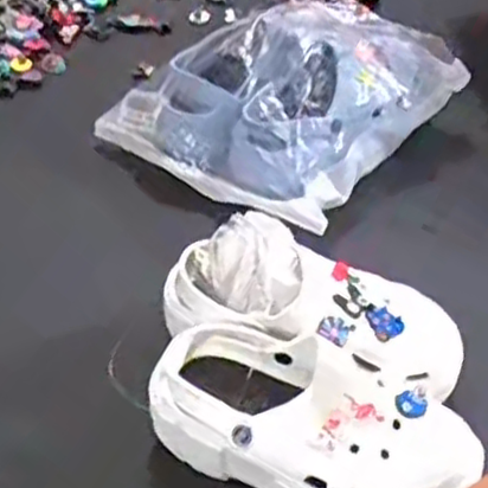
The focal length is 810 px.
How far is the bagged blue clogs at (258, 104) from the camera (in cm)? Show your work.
Edge pixels: (94, 133), (469, 73)
True size ≈ 42.4 cm
Size in pixels = √((469 − 94)² + (133 − 73)²) = 380 px
Distance from the camera = focal length × true size ÷ size in pixels = 810 × 42.4 ÷ 380 = 90.4 cm
